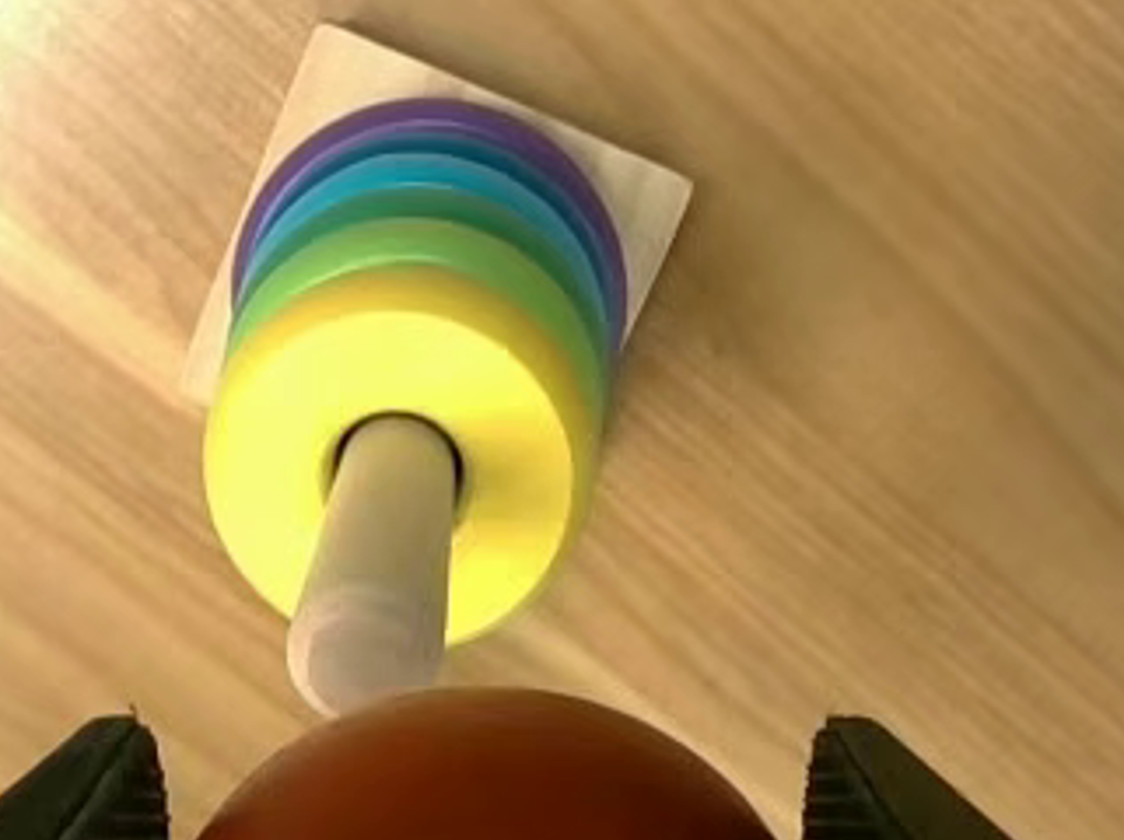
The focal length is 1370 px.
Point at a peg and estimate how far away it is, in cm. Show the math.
Pixel: (386, 575)
Opposite edges: (312, 562), (444, 573)
Apparent span = √((444 - 312)² + (573 - 562)²) = 132 px
Actual span ≈ 1.3 cm
Distance from the camera = focal length · actual span / apparent span = 1370 · 1.3 / 132 = 13.5 cm
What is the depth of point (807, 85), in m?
0.29
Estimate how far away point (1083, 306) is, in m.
0.30
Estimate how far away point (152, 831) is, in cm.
9.2
